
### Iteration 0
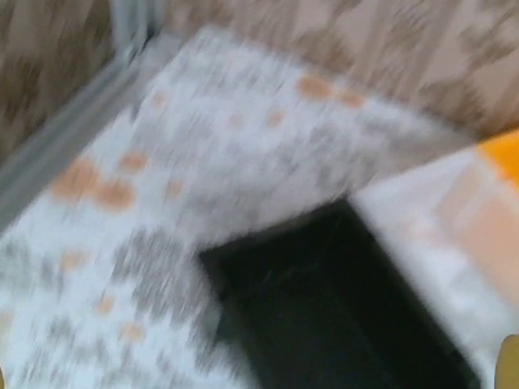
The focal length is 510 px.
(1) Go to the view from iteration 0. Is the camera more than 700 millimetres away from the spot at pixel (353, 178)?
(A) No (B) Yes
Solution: (A)
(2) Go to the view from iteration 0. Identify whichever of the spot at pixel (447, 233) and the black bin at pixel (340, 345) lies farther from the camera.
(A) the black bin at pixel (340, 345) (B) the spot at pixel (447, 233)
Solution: (B)

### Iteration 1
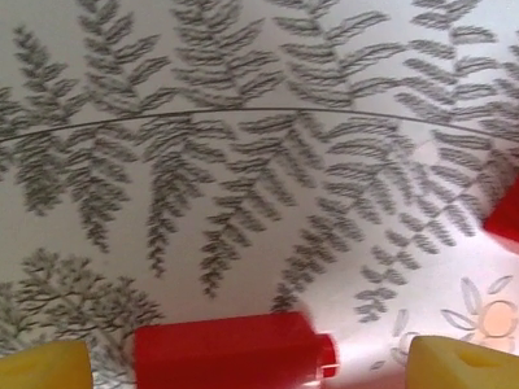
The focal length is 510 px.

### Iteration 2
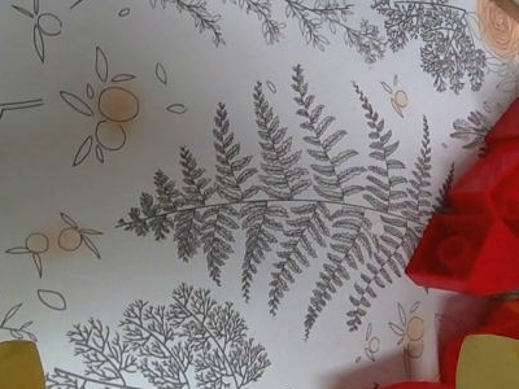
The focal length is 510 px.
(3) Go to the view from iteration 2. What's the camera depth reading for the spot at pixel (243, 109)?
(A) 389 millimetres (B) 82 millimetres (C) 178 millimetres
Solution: (C)
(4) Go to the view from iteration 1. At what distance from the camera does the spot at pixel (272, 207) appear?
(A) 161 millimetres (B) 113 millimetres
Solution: (B)
